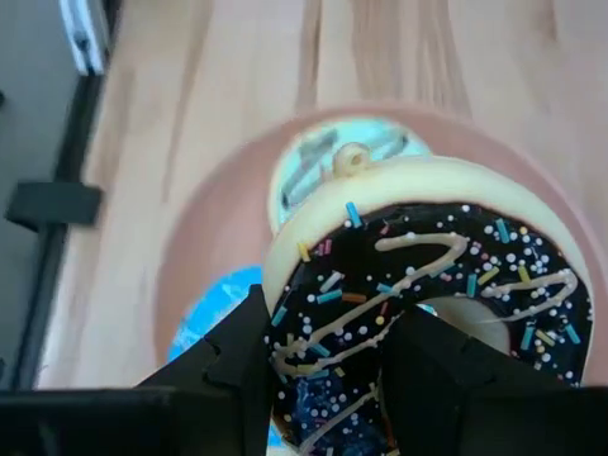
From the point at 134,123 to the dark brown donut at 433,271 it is 20.3cm.
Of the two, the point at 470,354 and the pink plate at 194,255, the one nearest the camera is the point at 470,354.
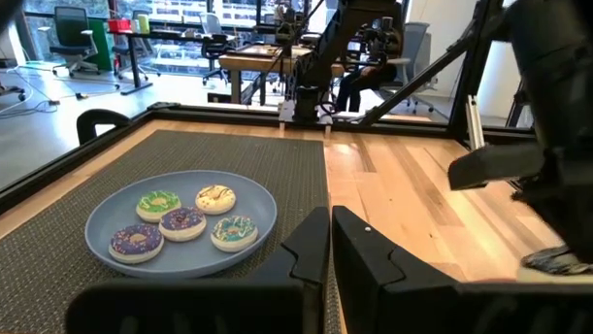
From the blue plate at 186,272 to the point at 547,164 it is 29.7cm.
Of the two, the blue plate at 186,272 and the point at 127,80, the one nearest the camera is the blue plate at 186,272.
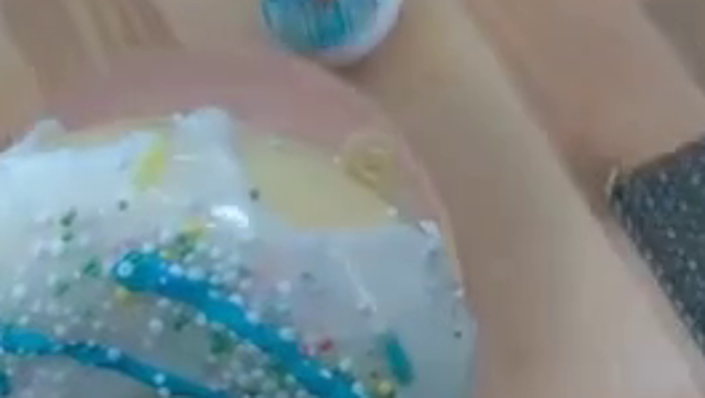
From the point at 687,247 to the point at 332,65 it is 11.7cm.
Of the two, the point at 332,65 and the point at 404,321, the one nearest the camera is the point at 404,321.
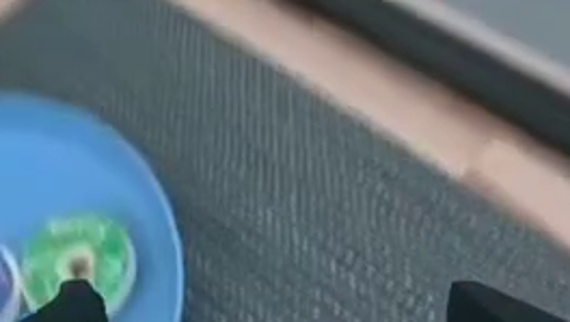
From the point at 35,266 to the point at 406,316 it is 15.5cm.
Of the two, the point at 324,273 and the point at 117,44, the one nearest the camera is the point at 324,273.
